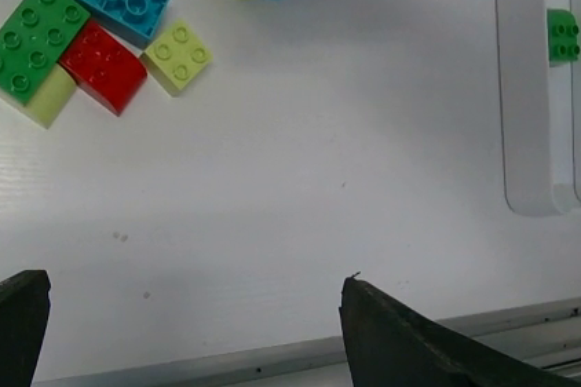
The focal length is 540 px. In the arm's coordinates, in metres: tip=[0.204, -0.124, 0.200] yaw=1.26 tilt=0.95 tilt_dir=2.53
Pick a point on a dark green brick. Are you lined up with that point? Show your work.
Dark green brick: at (43, 25)
Spot straight below the gripper: (86, 256)
Offset right in the image ~ -0.029 m
Offset up in the image ~ 0.125 m
Image right, in the arm's axes = (cos(yaw), sin(yaw)) = (cos(1.26), sin(1.26)) = (0.306, 0.952)
Image up, in the arm's axes = (-sin(yaw), cos(yaw)) = (-0.952, 0.306)
Move = offset right * image right + offset up * image up = -0.029 * (0.306, 0.952) + 0.125 * (-0.952, 0.306) = (-0.128, 0.011) m
Target = tip + move = (0.204, -0.124) + (-0.128, 0.011) = (0.076, -0.113) m
Distance to move = sqrt((-0.128)**2 + 0.011**2) = 0.128 m
Lined up (within 0.02 m)? 0.128 >= 0.02, so no
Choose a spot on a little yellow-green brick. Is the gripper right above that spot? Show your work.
Little yellow-green brick: at (178, 55)
Spot straight below the gripper: (86, 256)
Offset right in the image ~ 0.050 m
Offset up in the image ~ 0.120 m
Image right, in the arm's axes = (cos(yaw), sin(yaw)) = (cos(1.26), sin(1.26)) = (0.306, 0.952)
Image up, in the arm's axes = (-sin(yaw), cos(yaw)) = (-0.952, 0.306)
Move = offset right * image right + offset up * image up = 0.050 * (0.306, 0.952) + 0.120 * (-0.952, 0.306) = (-0.099, 0.084) m
Target = tip + move = (0.204, -0.124) + (-0.099, 0.084) = (0.105, -0.040) m
Distance to move = sqrt((-0.099)**2 + 0.084**2) = 0.130 m
Lined up (within 0.02 m)? 0.130 >= 0.02, so no
